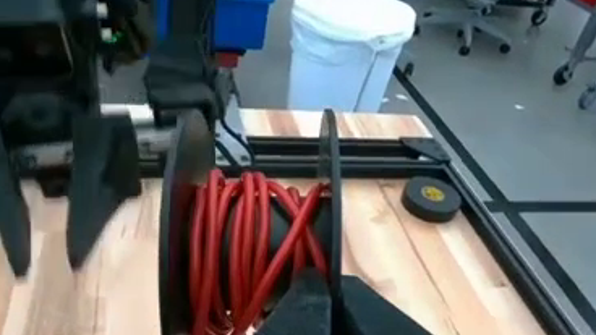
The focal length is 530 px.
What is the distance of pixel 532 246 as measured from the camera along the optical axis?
1955mm

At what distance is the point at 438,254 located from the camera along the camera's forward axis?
63.1cm

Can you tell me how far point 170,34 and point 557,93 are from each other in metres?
3.176

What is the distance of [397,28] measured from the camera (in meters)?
1.802

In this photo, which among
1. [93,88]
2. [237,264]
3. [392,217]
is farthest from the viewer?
[392,217]

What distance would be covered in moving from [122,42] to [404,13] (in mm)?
1659

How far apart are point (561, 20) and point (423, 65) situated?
1942 mm

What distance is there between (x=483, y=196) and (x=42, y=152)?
82.86 inches

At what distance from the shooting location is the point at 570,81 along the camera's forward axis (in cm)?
341.9

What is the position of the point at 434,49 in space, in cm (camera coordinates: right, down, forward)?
(89.1, -76.8, 351.6)

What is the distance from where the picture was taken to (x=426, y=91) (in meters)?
2.950

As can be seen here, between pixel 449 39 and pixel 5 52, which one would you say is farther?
pixel 449 39

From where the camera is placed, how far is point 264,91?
2.556 metres

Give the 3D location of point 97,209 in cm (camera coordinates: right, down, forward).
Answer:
(-9.8, 2.1, 25.1)

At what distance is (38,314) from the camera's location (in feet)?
1.523

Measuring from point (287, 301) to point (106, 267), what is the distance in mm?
487

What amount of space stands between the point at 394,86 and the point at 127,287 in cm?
259.4

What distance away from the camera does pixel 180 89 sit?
1.877ft

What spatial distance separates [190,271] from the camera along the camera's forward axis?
11.7cm

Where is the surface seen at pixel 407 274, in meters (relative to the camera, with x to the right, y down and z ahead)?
(0.124, 0.122, 0.593)

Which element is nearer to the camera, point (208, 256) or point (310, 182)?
point (208, 256)

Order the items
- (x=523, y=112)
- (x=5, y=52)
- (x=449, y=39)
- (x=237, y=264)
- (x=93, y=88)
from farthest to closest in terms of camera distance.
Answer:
(x=449, y=39)
(x=523, y=112)
(x=93, y=88)
(x=5, y=52)
(x=237, y=264)

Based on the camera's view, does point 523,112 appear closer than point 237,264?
No
